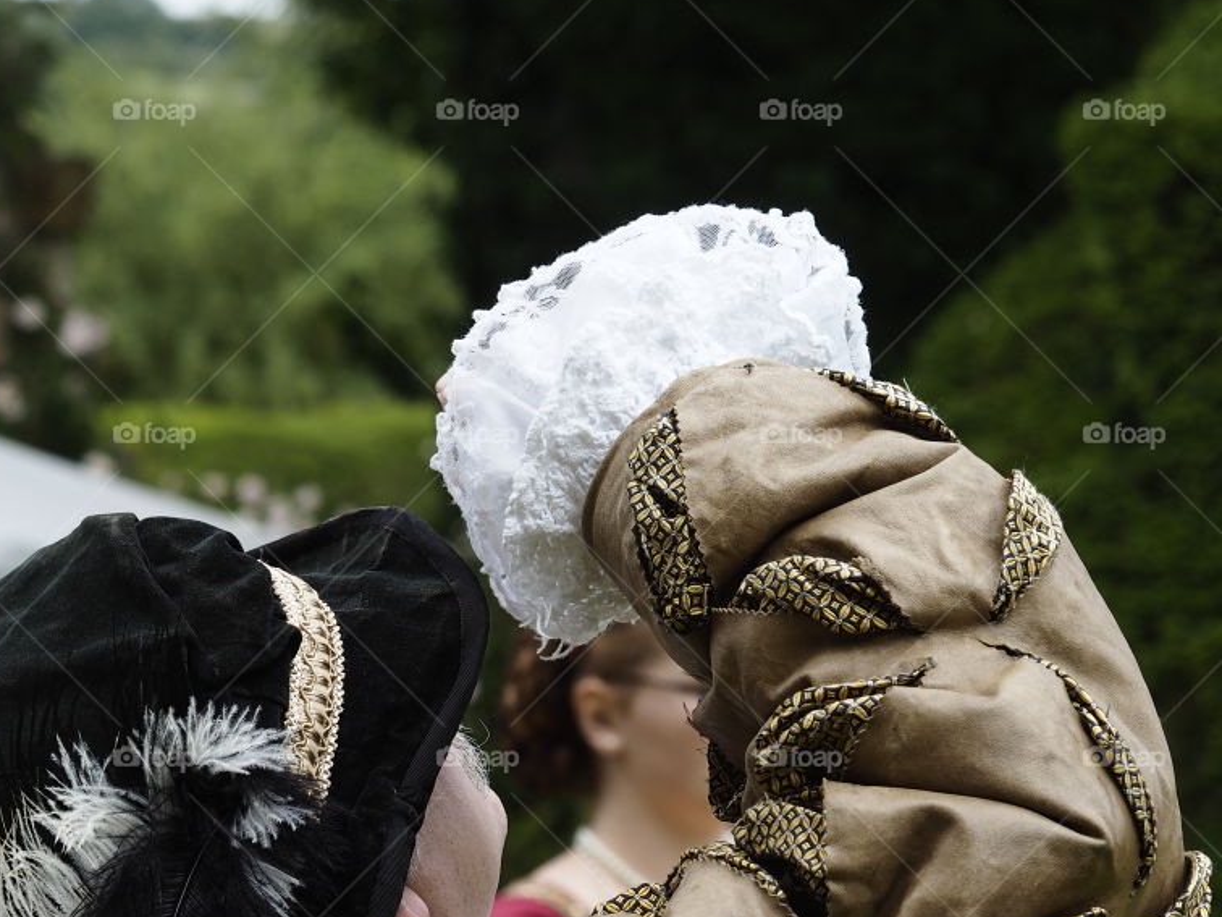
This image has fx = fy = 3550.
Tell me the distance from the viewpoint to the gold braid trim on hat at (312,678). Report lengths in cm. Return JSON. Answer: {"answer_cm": 139.9}
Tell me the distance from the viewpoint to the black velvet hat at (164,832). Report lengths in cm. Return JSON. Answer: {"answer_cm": 136.6}
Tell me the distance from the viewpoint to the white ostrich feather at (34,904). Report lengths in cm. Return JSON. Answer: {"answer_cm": 137.6}
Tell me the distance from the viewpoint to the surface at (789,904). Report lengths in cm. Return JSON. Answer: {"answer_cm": 128.4}
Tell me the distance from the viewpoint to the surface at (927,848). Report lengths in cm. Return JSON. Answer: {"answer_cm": 125.8}
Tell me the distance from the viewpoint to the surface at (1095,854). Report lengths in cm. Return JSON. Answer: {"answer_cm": 125.2}
